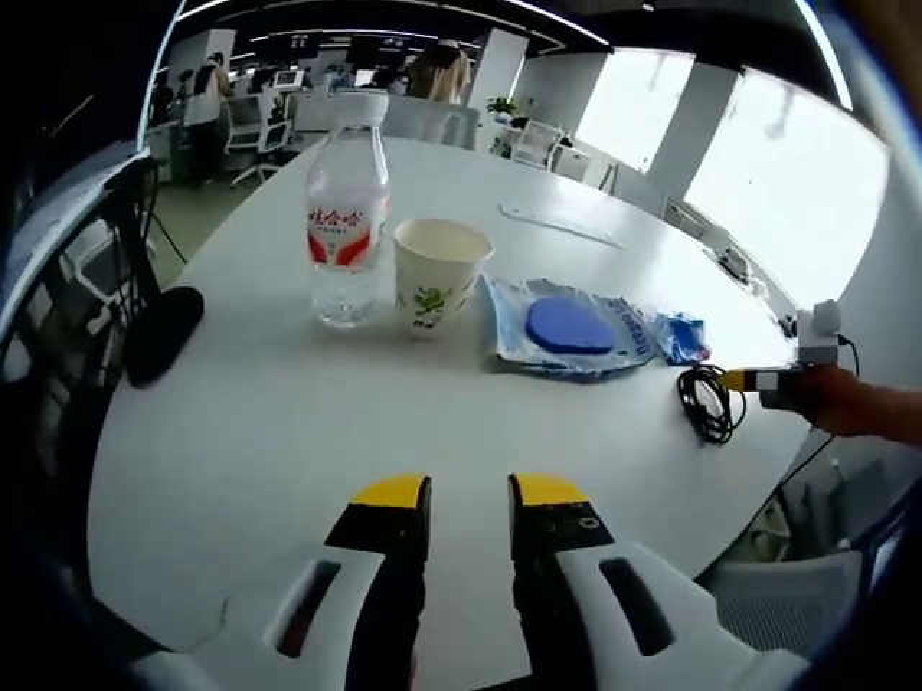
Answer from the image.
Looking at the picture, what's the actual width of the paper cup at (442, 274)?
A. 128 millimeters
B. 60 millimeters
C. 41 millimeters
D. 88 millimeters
B

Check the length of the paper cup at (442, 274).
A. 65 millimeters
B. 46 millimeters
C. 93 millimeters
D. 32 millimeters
C

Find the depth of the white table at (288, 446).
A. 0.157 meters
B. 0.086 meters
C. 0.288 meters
A

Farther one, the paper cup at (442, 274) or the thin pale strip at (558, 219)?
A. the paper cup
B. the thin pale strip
B

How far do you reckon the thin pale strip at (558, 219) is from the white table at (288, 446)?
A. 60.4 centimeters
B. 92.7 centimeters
A

